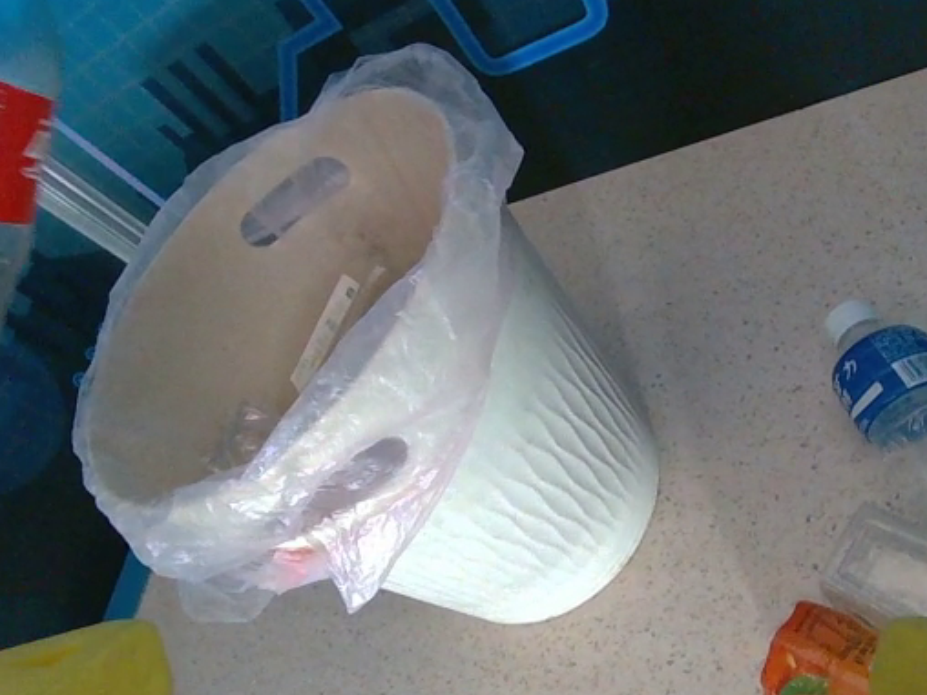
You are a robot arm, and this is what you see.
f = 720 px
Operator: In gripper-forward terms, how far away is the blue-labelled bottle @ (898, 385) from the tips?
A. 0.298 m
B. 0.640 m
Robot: A
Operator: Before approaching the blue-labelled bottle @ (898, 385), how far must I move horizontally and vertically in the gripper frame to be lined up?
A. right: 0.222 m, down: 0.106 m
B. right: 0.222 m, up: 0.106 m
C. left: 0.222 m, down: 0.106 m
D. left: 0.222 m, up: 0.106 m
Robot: A
